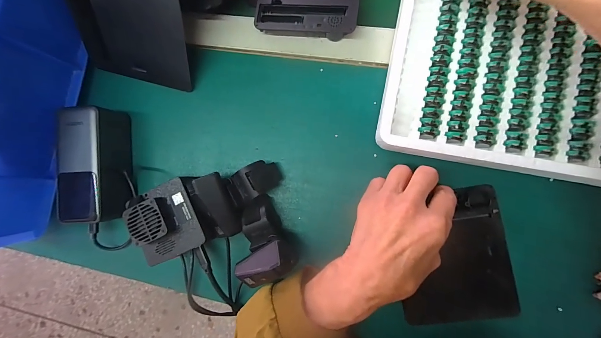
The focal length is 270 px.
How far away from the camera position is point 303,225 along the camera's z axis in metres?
0.30

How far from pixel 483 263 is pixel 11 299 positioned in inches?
79.73

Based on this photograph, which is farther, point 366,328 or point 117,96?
point 117,96

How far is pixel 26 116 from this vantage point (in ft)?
0.98

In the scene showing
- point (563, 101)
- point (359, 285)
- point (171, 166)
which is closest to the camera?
point (359, 285)

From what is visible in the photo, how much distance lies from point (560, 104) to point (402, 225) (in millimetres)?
187

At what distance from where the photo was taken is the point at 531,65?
243 millimetres

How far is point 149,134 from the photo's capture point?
1.101ft

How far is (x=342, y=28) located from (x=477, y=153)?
18.2cm

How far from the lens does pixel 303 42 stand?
0.30 meters

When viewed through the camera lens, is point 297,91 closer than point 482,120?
No

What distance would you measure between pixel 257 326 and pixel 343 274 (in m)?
0.10

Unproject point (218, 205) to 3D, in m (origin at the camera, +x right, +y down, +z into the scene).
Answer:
(-0.086, 0.038, 0.277)

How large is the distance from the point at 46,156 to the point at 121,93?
0.12 m

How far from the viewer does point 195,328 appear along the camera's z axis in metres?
1.13

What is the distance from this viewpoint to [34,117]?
0.31 m

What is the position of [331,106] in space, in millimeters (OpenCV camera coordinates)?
(35, -71, 301)

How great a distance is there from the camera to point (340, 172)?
0.30 meters

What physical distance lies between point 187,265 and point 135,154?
0.509 ft

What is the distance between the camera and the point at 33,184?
0.32 m

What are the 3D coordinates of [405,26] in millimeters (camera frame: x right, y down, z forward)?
(100, -136, 253)

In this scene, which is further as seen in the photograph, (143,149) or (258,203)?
(143,149)

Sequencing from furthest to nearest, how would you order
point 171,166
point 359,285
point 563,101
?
point 171,166 → point 563,101 → point 359,285
